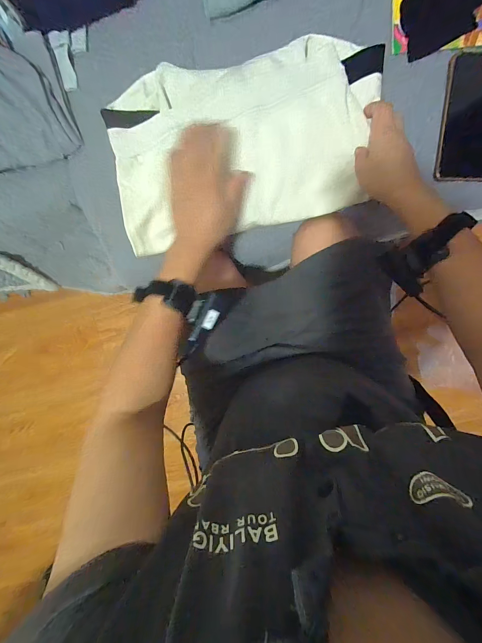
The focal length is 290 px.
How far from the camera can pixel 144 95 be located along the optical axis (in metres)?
0.440

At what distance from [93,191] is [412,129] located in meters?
0.502

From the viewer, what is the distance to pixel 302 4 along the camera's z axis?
424 mm

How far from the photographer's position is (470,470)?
20.3 centimetres

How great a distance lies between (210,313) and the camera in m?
0.378

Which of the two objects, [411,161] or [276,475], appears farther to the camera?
[411,161]

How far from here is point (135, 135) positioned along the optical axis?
1.443ft

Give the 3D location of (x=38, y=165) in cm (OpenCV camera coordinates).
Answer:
(-33.7, -26.0, 48.6)

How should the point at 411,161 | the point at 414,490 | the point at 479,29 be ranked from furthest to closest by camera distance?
the point at 479,29 → the point at 411,161 → the point at 414,490

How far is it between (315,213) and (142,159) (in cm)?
27.5

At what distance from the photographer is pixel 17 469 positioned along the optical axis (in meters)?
1.229

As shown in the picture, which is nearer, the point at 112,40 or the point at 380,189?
the point at 380,189

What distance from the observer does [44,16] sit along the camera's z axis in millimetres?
424

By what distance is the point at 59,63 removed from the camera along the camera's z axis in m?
0.446

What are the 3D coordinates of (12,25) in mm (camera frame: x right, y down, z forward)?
(-330, -428, 422)

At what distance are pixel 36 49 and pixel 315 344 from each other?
2.007 feet

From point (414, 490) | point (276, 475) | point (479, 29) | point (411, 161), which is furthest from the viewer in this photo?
point (479, 29)

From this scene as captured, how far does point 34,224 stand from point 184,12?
0.435 meters

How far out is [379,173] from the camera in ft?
1.225

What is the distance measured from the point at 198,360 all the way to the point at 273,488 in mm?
268

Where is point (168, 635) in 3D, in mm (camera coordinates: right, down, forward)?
(-37, 161, 150)

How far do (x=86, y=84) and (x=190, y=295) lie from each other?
0.395 meters

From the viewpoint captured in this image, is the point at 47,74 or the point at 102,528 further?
the point at 47,74
